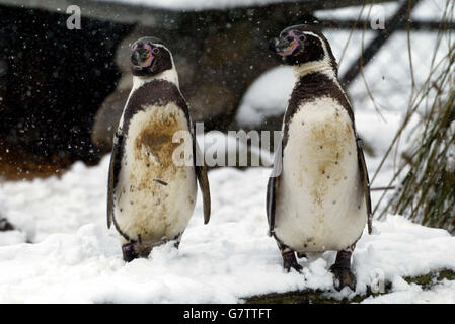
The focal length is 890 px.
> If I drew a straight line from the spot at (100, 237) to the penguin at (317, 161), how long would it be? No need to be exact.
0.7m
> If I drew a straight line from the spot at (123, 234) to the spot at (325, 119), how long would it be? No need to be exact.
0.6m
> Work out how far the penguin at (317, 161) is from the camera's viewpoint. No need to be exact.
2.0m
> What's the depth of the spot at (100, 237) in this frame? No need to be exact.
2.3m
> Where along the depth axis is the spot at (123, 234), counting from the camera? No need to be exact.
2.2m
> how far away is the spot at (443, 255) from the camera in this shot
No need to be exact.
2.2m
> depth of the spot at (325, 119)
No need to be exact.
2.0m
